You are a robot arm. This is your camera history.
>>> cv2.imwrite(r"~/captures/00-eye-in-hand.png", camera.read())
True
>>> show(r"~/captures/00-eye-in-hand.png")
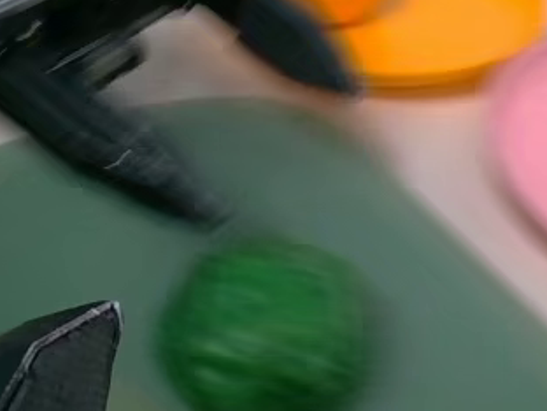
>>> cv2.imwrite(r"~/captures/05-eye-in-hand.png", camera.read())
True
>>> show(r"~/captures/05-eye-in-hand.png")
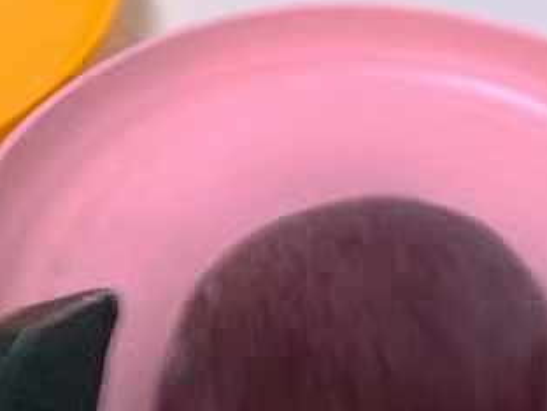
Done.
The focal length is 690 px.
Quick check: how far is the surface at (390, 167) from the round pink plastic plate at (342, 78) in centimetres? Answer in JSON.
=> {"result_cm": 3.7}
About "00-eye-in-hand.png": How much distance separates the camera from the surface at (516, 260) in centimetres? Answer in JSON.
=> {"result_cm": 26.6}
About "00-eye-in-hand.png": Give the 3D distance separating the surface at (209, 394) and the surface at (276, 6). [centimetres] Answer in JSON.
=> {"result_cm": 13.9}
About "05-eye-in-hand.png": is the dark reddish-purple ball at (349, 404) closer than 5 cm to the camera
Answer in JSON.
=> {"result": false}
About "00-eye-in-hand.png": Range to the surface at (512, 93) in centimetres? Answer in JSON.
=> {"result_cm": 33.9}
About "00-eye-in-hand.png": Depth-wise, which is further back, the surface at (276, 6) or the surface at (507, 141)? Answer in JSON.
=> {"result": "surface at (507, 141)"}
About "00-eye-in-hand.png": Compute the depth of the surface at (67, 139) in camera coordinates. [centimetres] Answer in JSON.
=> {"result_cm": 20.7}
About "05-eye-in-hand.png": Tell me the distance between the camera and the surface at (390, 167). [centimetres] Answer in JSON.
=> {"result_cm": 19.5}
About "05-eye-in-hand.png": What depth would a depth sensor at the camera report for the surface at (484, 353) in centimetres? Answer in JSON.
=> {"result_cm": 9.9}
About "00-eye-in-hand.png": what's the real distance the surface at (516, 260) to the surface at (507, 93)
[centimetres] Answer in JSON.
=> {"result_cm": 10.4}
